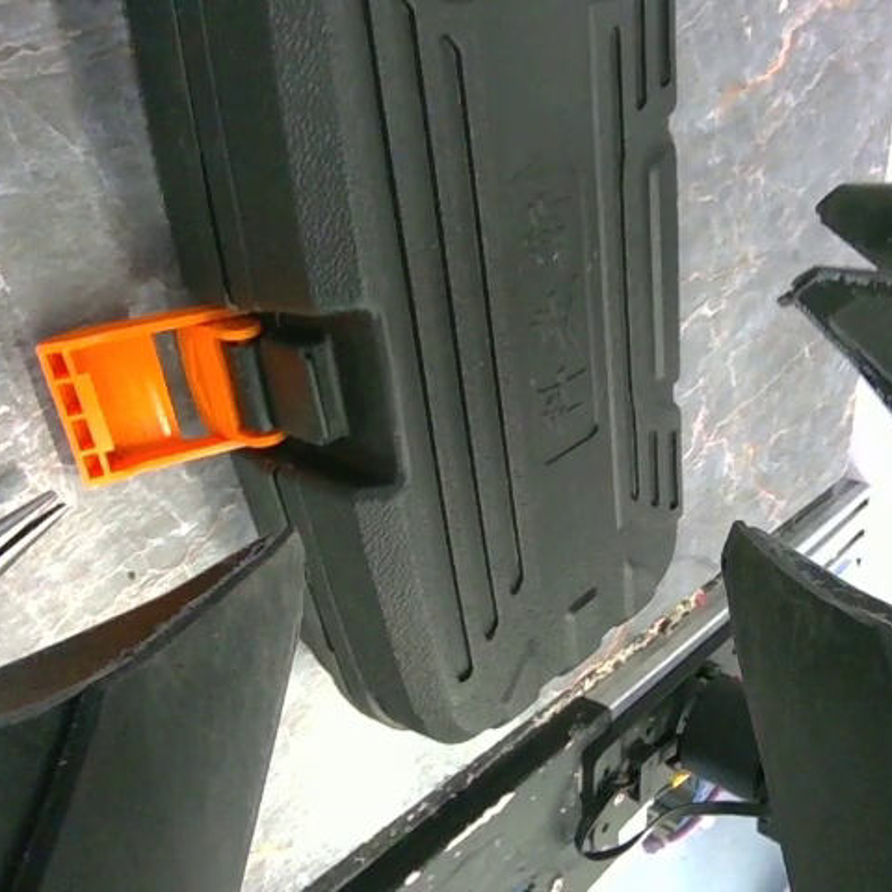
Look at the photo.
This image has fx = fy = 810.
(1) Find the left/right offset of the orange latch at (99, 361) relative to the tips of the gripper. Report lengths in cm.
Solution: left 9.6
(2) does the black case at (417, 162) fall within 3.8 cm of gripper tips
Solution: No.
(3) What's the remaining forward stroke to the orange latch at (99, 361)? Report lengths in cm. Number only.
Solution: 5.3
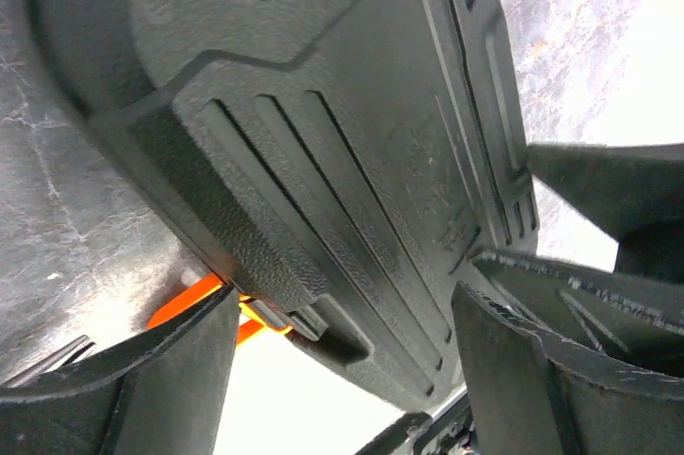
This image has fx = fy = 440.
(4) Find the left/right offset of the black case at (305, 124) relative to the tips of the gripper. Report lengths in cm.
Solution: left 1.0
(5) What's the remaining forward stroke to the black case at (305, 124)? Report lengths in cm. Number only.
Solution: 1.5
